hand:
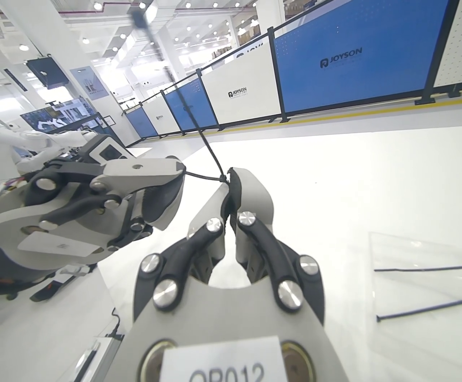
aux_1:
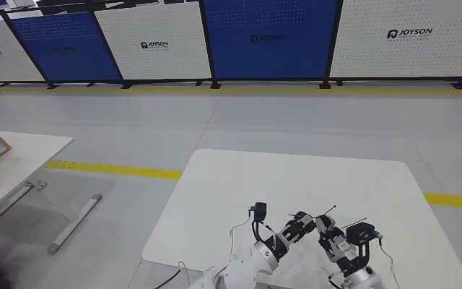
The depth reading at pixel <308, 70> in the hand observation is 59.8 inches.
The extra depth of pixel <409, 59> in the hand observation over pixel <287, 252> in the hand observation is 39.6 inches.
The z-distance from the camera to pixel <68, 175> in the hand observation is 3.8 inches.
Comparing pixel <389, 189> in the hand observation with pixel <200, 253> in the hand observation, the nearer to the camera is pixel <200, 253> in the hand observation.
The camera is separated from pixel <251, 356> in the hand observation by 1.7 inches.
